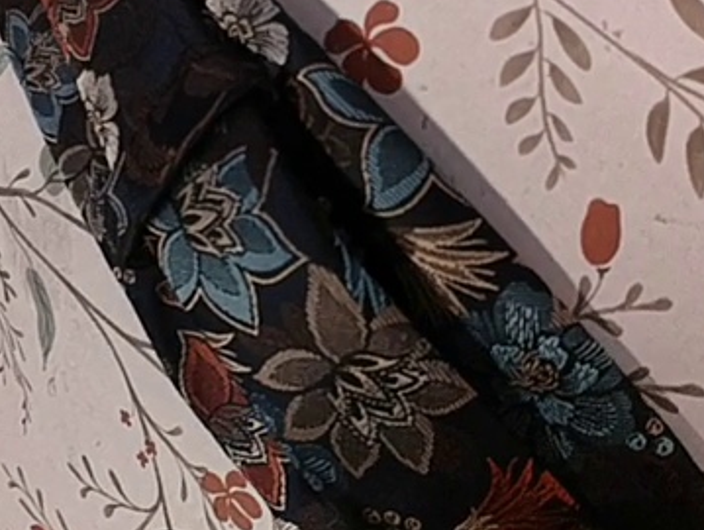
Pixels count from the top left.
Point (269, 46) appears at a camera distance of 11 centimetres.
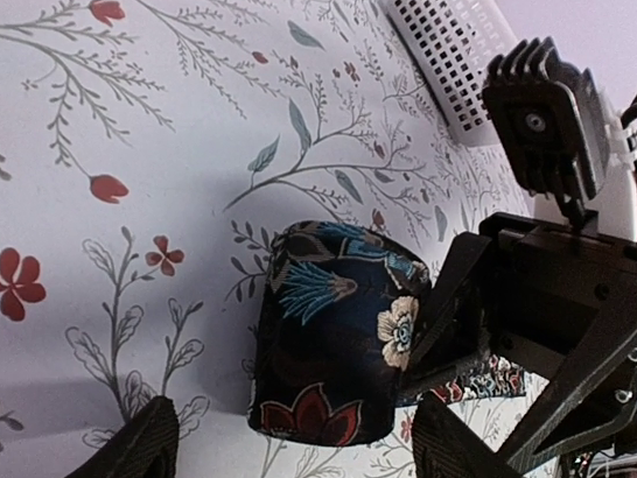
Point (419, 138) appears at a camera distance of 31 centimetres.
